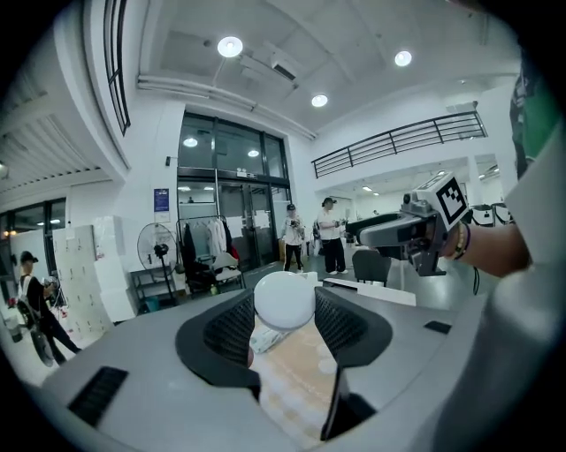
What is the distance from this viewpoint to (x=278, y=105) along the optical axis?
3.868m

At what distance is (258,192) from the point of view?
4.044 metres

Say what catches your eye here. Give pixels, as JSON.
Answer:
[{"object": "white round tape measure", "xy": [285, 296]}]

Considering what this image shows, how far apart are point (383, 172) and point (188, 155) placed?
18.697 ft

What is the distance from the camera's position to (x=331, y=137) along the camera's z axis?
15.706 feet

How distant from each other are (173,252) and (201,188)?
162.0 centimetres

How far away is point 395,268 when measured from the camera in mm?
2455

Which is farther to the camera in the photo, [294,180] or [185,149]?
[294,180]

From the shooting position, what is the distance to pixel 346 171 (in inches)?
180.42

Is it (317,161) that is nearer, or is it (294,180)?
(294,180)

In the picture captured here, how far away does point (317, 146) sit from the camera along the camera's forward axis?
17.426 ft

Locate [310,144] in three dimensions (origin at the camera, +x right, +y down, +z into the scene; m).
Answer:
(1.252, -3.674, 5.528)

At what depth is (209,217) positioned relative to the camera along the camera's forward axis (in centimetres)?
273.3

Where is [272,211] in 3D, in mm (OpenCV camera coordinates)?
(-343, -427, 4317)

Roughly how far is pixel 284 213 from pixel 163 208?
11.630 ft

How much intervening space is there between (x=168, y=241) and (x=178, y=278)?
772 mm

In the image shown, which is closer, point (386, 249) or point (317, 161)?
point (386, 249)

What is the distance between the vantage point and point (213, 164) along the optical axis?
3.152m
